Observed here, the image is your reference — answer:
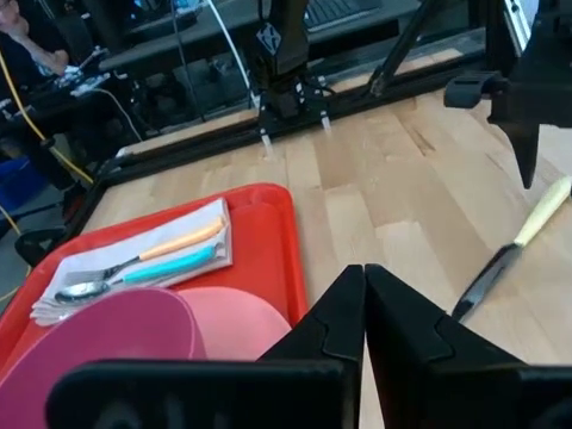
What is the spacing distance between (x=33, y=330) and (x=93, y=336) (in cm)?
19.0

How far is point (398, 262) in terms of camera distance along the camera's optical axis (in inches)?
14.52

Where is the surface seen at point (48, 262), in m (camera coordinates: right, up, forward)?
(-0.313, -0.064, 0.533)

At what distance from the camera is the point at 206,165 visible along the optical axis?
0.68 metres

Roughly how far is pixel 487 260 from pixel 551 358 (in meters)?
0.10

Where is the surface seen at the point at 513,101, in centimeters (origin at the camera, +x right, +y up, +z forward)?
(15.7, 7.8, 25.4)

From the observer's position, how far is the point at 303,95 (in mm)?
663

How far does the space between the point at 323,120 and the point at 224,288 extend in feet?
1.25

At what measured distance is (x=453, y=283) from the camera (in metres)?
0.33

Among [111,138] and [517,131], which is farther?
[111,138]

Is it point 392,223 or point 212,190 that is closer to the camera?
point 392,223

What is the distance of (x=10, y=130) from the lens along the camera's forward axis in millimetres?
1831

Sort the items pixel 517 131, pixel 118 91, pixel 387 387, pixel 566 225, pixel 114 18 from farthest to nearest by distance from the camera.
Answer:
pixel 118 91 > pixel 114 18 > pixel 566 225 > pixel 517 131 > pixel 387 387

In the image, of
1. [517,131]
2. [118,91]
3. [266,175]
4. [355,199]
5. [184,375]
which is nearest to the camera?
[184,375]

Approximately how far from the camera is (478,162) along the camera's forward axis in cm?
45.2

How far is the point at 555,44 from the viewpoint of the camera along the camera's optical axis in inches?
9.61

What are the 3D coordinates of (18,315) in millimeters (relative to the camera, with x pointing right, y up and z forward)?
(-312, -118, 472)

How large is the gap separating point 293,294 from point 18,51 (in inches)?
102.27

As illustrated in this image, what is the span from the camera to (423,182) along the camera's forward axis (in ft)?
1.49

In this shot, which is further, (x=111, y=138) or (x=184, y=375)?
(x=111, y=138)

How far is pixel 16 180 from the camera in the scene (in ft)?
9.20

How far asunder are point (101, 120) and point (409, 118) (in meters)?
1.98

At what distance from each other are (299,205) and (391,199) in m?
0.12
